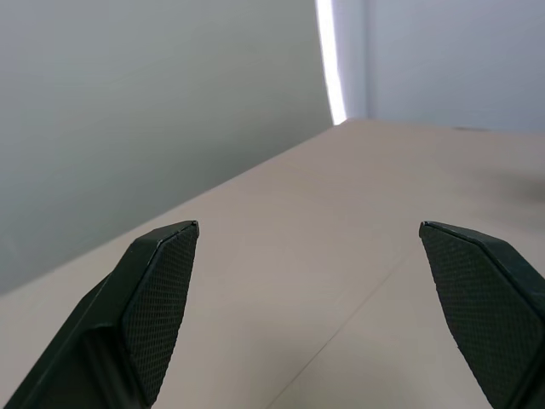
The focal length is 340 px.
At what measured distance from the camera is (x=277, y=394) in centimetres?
27.9

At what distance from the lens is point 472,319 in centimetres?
7.6

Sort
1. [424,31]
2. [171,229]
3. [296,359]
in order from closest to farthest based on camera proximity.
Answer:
[171,229]
[296,359]
[424,31]

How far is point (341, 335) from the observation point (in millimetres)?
322

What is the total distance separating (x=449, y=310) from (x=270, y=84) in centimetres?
81.9

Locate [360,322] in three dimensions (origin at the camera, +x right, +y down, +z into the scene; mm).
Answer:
(86, 114, 330)

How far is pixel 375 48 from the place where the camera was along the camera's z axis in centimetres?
90.9

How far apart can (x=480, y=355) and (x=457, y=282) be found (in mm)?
17

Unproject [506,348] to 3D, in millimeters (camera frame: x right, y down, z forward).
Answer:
(45, 28, 65)

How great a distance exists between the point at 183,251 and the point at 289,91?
84.6 cm

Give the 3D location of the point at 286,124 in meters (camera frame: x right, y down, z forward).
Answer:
(0.035, -0.218, 0.893)

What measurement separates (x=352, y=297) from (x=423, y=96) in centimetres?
71.9

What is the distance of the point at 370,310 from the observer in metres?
0.339

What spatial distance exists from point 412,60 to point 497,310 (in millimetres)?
942

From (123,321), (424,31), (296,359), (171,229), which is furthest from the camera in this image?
(424,31)

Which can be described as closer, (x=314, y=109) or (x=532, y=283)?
(x=532, y=283)

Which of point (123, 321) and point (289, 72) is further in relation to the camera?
point (289, 72)

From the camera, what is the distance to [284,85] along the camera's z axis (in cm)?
86.1

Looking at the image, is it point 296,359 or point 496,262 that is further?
point 296,359

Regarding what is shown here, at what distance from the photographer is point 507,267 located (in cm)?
6.7

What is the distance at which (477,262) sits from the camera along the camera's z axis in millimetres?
74

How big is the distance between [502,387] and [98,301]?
80 mm

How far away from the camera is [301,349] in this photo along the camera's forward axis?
316mm
